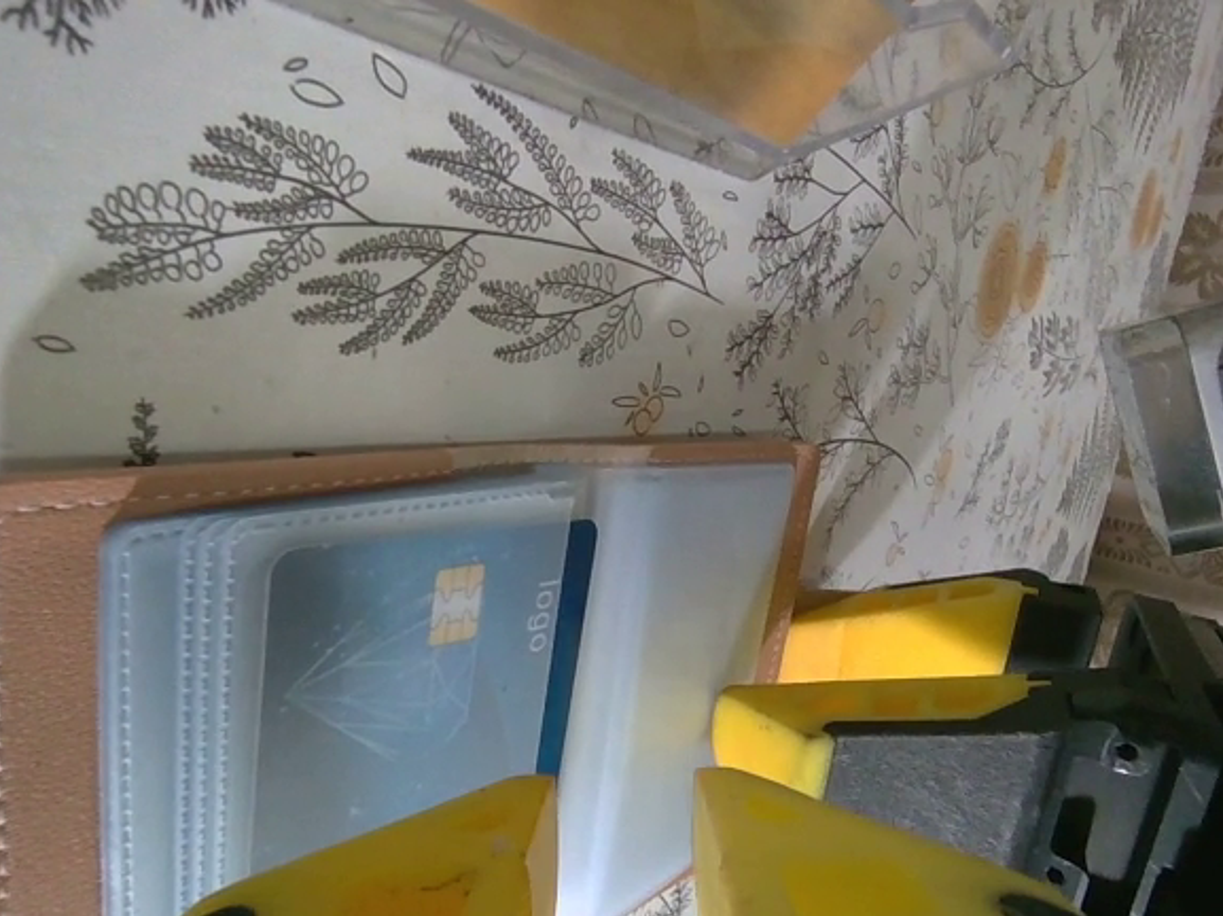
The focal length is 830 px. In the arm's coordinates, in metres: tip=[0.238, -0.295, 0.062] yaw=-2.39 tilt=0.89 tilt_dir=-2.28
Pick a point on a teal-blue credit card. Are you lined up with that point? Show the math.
Teal-blue credit card: pixel (414, 679)
Spot straight below the gripper: (416, 694)
Offset right in the image ≈ 0.000 m
Offset up in the image ≈ 0.003 m
Image right, in the arm's axes = (cos(yaw), sin(yaw)) = (cos(-2.39), sin(-2.39)) = (-0.731, -0.683)
Image up, in the arm's axes = (-sin(yaw), cos(yaw)) = (0.683, -0.731)
Move = offset right · image right + offset up · image up = 0.000 · (-0.731, -0.683) + 0.003 · (0.683, -0.731) = (0.002, -0.002) m
Goal = tip + move = (0.238, -0.295) + (0.002, -0.002) = (0.240, -0.297) m
Length of the move = √(0.002² + (-0.002)²) = 0.003 m
Lined up (within 0.02 m)? 0.003 < 0.02, so yes
